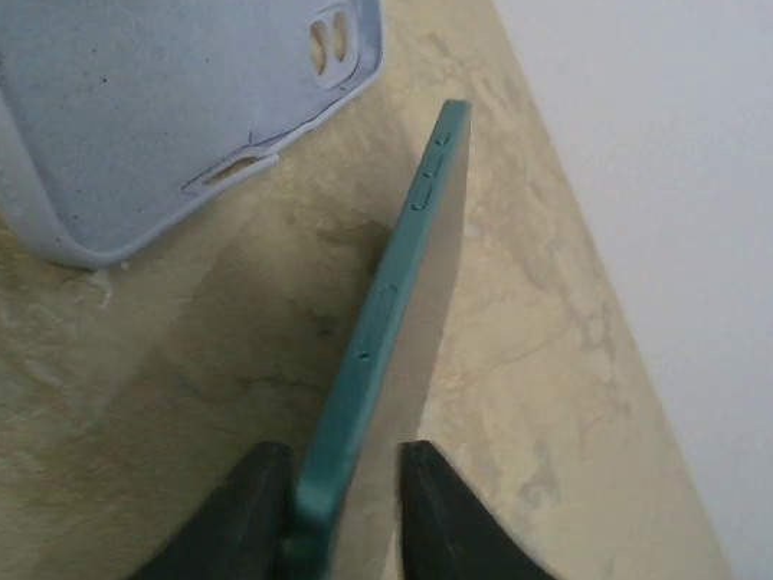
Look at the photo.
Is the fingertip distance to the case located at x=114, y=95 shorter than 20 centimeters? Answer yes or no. yes
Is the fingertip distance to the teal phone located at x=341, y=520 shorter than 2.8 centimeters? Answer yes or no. yes
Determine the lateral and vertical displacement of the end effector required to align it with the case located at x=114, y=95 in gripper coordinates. left by 4.6 centimeters / up by 5.6 centimeters
